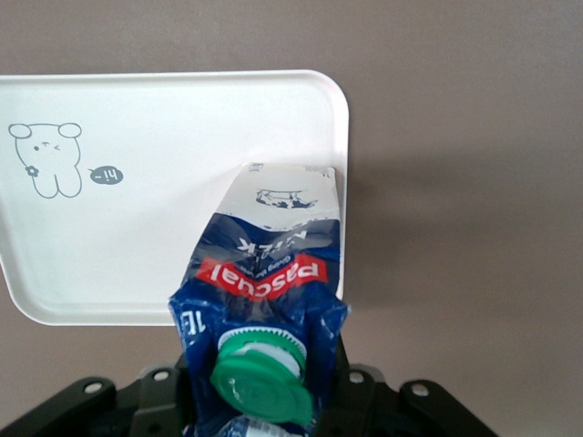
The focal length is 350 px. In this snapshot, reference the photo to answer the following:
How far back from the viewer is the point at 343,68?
10.78 inches

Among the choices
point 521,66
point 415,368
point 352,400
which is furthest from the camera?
point 415,368

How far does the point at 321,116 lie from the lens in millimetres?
279

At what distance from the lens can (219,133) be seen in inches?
11.30

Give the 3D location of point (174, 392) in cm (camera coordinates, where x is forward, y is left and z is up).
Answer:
(10.8, 3.7, -5.4)

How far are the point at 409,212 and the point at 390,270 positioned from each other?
0.057 m

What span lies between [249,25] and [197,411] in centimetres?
25.8

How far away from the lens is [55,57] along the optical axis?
0.274 meters

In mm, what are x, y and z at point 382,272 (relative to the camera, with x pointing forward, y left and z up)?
(325, -81, -49)

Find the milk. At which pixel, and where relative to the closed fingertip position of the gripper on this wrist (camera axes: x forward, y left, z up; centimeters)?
(265, 310), offset (-4.3, -0.1, 2.8)

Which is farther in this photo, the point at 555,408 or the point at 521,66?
the point at 555,408

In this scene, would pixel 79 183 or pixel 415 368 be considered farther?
pixel 415 368

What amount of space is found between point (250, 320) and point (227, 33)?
0.235 meters

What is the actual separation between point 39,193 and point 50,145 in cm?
4.5

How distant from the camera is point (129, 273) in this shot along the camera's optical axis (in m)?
0.329

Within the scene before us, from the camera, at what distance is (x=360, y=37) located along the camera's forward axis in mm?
267

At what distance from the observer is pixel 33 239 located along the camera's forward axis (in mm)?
319

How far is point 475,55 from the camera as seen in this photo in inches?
10.61
